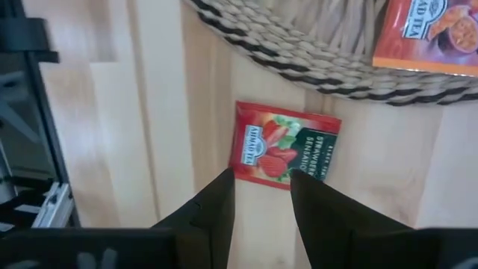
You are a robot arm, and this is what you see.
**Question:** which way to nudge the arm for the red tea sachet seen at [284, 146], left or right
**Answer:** Right, no doubt.

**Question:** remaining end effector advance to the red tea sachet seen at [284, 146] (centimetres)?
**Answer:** 6.9 centimetres ahead.

